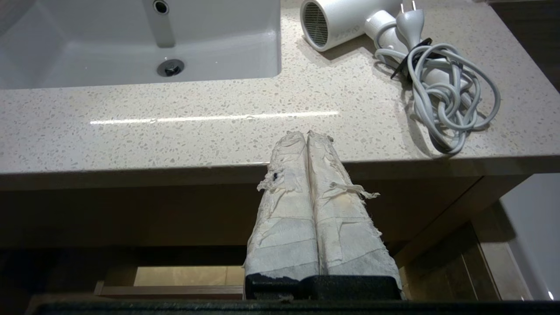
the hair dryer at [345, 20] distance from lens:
0.348m
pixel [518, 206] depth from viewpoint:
0.509m
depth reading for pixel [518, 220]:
0.495m
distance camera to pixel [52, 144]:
0.317m
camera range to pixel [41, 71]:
0.574m
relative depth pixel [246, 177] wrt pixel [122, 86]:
-0.059m
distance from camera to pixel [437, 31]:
0.409m
